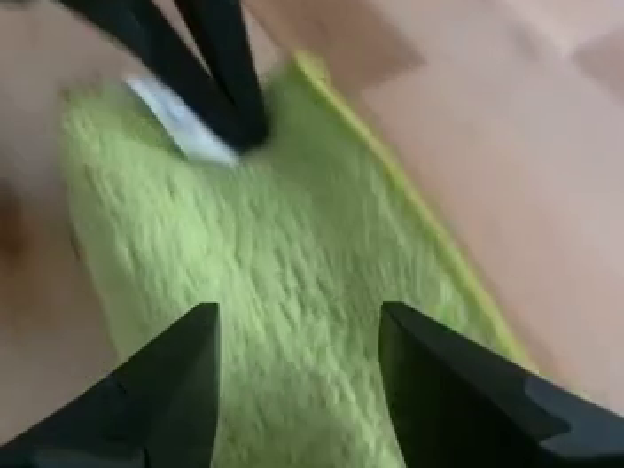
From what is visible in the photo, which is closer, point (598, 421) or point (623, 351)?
point (598, 421)

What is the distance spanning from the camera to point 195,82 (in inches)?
6.29

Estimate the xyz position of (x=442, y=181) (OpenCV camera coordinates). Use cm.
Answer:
(3.9, -1.6, 18.2)

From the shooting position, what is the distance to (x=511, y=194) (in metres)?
0.181

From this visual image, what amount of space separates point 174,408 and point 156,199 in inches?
4.44

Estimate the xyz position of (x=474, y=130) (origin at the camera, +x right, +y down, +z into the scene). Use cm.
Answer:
(5.2, -3.4, 19.3)

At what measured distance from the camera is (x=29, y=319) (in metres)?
0.149

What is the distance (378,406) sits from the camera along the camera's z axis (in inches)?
5.68

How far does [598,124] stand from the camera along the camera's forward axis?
0.649 feet

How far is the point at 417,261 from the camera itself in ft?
0.539

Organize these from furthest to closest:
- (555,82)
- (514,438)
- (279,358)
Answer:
1. (555,82)
2. (279,358)
3. (514,438)

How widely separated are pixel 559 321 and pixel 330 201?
0.070m

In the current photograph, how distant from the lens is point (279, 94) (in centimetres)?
19.2

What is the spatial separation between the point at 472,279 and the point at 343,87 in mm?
80

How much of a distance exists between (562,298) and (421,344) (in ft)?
0.306

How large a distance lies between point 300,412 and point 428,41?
140 millimetres

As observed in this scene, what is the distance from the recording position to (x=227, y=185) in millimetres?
175

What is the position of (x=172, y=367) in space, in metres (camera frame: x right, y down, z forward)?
(-0.019, 0.018, 0.075)

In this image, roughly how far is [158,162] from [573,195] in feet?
0.417

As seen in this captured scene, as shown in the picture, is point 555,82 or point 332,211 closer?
point 332,211

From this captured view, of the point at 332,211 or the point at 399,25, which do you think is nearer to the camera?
the point at 332,211

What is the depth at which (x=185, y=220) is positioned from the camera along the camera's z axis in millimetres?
168

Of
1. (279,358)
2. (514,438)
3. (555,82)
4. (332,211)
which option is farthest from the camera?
(555,82)
